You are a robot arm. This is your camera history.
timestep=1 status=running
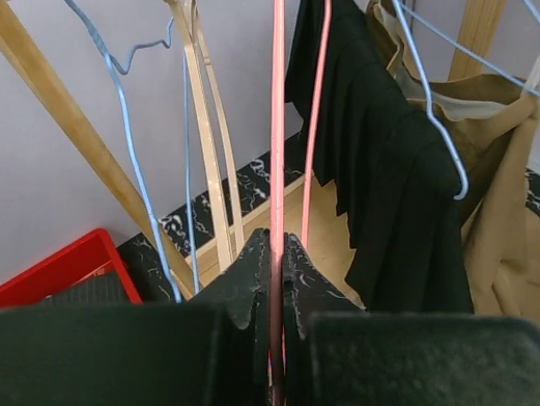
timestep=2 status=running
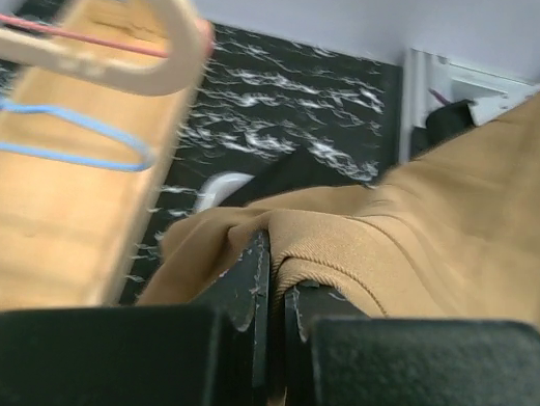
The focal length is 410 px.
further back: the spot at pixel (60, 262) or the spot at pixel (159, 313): The spot at pixel (60, 262)
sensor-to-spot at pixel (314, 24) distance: 80.4 cm
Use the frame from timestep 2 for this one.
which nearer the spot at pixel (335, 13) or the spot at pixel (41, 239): The spot at pixel (41, 239)
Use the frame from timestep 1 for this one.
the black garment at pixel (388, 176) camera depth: 40.1 cm
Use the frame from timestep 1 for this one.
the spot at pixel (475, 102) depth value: 46.3 cm
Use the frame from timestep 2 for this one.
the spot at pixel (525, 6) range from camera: 69.2 cm
